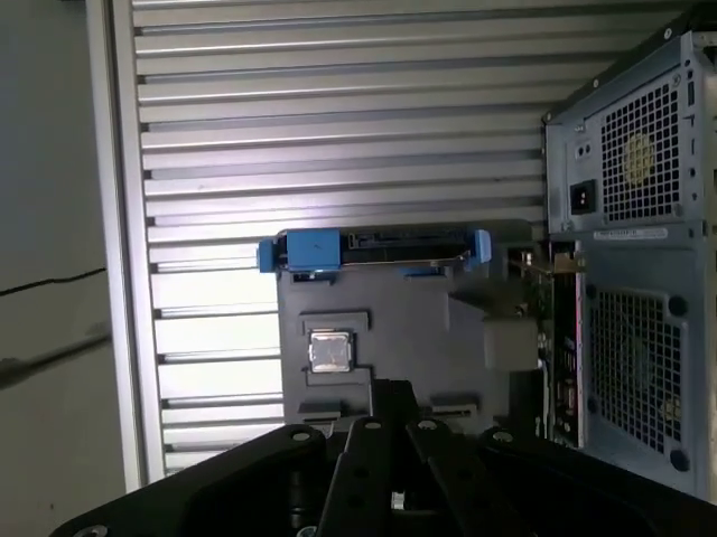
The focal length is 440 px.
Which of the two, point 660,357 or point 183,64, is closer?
point 660,357

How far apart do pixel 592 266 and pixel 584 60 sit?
0.621 ft

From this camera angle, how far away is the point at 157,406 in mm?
380

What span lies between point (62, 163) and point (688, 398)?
1.374 metres

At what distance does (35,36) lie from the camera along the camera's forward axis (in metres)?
1.128

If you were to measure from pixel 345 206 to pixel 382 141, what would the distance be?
6.3 centimetres

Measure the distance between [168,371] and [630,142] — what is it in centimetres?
39.0

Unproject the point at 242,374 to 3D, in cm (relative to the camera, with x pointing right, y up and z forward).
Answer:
(-10.1, -8.7, 38.2)

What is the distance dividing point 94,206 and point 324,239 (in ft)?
3.847

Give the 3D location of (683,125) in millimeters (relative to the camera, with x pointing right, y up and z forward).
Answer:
(163, 74, 220)

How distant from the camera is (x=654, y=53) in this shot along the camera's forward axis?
0.233 metres

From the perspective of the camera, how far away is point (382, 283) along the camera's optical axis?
1.215ft

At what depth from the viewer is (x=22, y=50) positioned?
1.132m

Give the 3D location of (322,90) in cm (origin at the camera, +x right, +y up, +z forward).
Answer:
(-3.1, 15.5, 37.1)

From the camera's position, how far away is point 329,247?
21.9 centimetres

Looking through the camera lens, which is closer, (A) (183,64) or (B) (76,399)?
(A) (183,64)

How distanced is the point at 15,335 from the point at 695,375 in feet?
4.799

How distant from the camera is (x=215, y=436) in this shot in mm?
384

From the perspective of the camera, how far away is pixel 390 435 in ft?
0.358

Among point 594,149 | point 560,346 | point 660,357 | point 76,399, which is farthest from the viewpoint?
point 76,399

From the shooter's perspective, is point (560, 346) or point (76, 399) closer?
point (560, 346)

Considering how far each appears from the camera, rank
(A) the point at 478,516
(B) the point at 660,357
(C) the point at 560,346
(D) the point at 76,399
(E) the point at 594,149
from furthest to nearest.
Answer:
(D) the point at 76,399 → (C) the point at 560,346 → (E) the point at 594,149 → (B) the point at 660,357 → (A) the point at 478,516

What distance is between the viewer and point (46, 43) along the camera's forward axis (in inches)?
44.36
